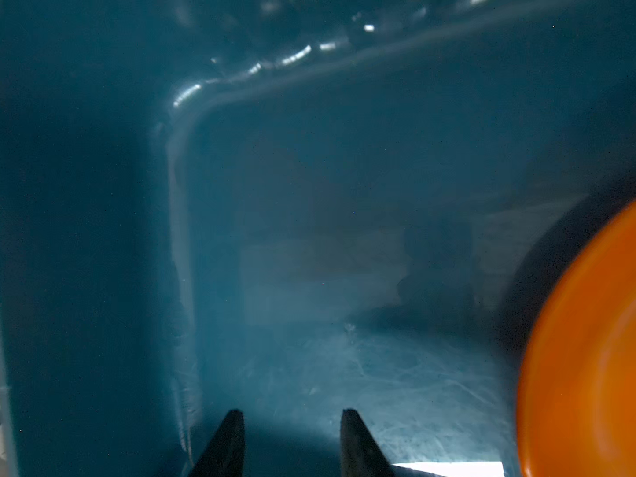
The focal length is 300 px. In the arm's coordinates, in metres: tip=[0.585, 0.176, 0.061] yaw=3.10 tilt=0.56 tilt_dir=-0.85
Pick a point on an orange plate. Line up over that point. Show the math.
Orange plate: at (622, 386)
Where the gripper would land: (323, 372)
Offset right in the image ≈ 0.097 m
Offset up in the image ≈ 0.012 m, after correcting for the viewing angle (in raw pixels, the point is below the landing spot)
Image right, in the arm's axes = (cos(yaw), sin(yaw)) = (cos(3.10), sin(3.10)) = (-0.999, 0.042)
Image up, in the arm's axes = (-sin(yaw), cos(yaw)) = (-0.042, -0.999)
Move = offset right × image right + offset up × image up = 0.097 × (-0.999, 0.042) + 0.012 × (-0.042, -0.999) = (-0.097, -0.008) m
Target = tip + move = (0.585, 0.176) + (-0.097, -0.008) = (0.488, 0.168) m
Length of the move = √((-0.097)² + (-0.008)²) = 0.097 m
Already lined up (within 0.02 m)? 0.097 ≥ 0.02, so no
